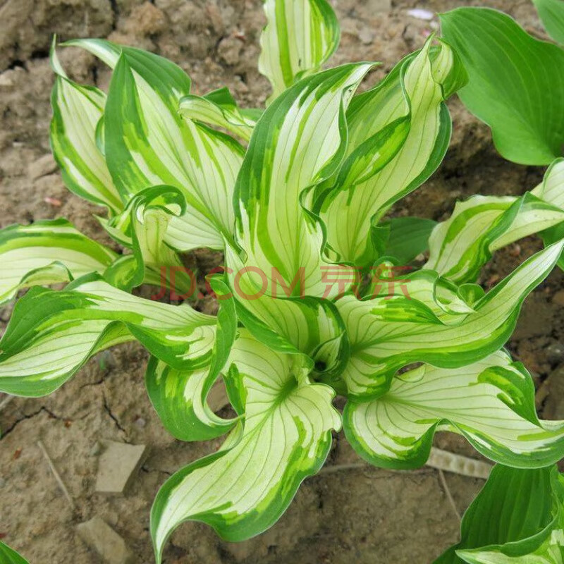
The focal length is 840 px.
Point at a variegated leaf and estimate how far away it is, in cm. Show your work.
Pixel: (290, 175)
Edge pixels: (268, 292), (319, 74)
Size in pixels = √((319 - 268)² + (292 - 74)²) = 224 px
Real size ≈ 12.6 cm
Distance from the camera = focal length · real size / size in pixels = 840 · 12.6 / 224 = 47.2 cm
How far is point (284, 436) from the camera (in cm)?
46.7
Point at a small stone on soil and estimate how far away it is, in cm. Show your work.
Pixel: (118, 466)
Edge pixels: (101, 491), (132, 445)
Size in pixels = √((132 - 101)² + (491 - 445)²) = 55 px
Real size ≈ 3.7 cm
Distance from the camera = focal length · real size / size in pixels = 840 · 3.7 / 55 = 56.5 cm
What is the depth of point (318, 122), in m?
0.47
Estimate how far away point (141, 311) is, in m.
0.48
